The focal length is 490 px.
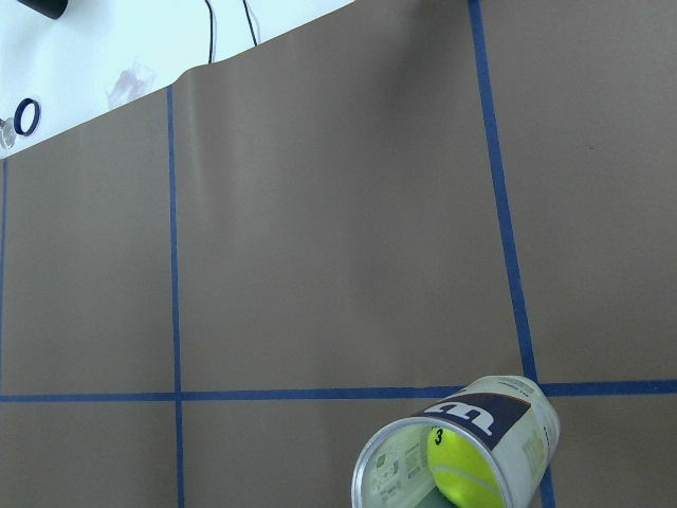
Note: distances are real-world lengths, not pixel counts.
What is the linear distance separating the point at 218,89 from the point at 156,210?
17.4cm

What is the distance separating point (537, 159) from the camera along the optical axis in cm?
41.0

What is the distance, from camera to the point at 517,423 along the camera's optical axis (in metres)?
0.266

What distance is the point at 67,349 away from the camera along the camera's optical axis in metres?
0.695

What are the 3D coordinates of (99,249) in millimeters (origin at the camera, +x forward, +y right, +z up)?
(683, -335, 4)

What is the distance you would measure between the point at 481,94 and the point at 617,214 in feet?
0.509

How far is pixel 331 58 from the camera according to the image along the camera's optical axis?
0.524 m

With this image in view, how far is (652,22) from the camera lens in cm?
37.8

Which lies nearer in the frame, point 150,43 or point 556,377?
point 556,377

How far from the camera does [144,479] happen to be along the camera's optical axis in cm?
59.3

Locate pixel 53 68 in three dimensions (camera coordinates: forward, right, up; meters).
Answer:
(0.979, -0.574, 0.370)

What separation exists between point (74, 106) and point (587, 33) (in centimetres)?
88.5

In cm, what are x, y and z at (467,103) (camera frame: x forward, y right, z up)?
(44.5, 11.7, 13.6)

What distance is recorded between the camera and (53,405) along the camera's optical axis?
2.286 feet

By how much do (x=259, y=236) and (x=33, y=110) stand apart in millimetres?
752

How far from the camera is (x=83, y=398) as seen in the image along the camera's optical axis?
2.187ft

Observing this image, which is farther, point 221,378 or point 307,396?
point 221,378

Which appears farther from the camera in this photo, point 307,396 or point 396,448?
point 307,396

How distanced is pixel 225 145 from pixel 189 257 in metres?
0.143

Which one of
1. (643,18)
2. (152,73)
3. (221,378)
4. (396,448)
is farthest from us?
(152,73)

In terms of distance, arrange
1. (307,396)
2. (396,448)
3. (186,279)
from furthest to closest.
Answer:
1. (186,279)
2. (307,396)
3. (396,448)

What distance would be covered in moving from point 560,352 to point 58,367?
26.10 inches

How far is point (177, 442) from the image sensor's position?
57.4 cm
